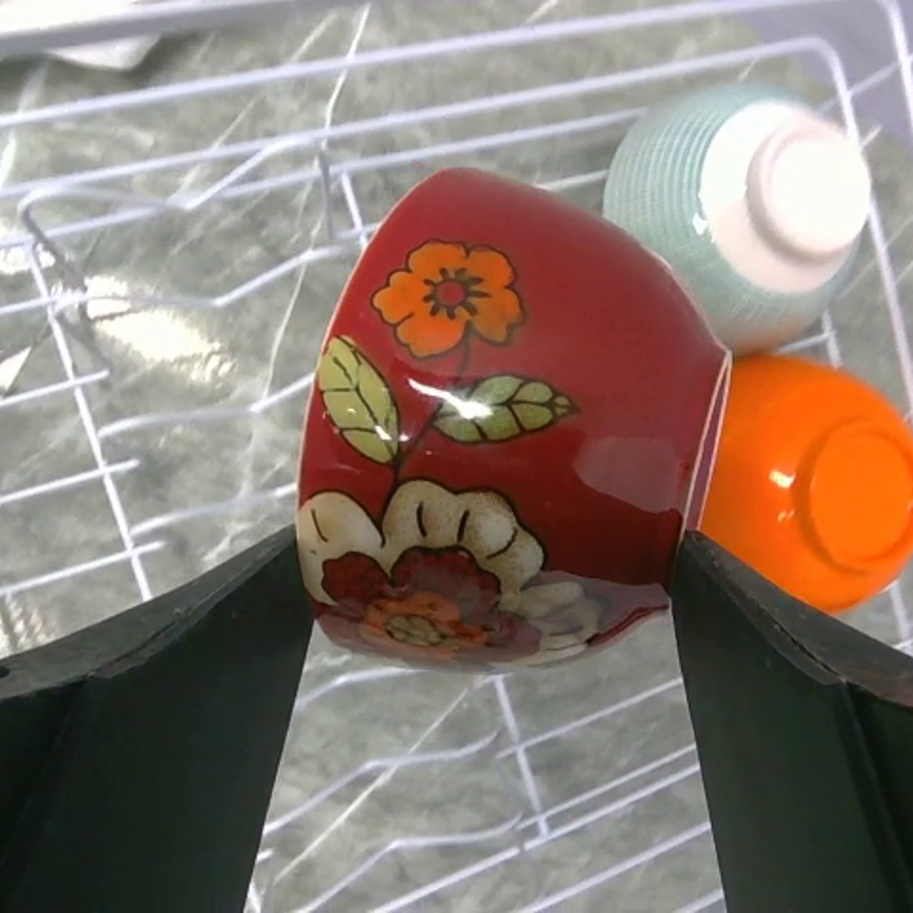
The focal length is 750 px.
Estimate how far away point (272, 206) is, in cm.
28.9
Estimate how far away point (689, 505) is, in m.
0.139
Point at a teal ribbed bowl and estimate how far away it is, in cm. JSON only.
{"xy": [733, 200], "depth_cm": 26.7}
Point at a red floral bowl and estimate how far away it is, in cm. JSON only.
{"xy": [505, 428], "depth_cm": 12.2}
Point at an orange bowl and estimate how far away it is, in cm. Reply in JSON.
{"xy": [822, 485], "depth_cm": 26.8}
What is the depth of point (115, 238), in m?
0.274
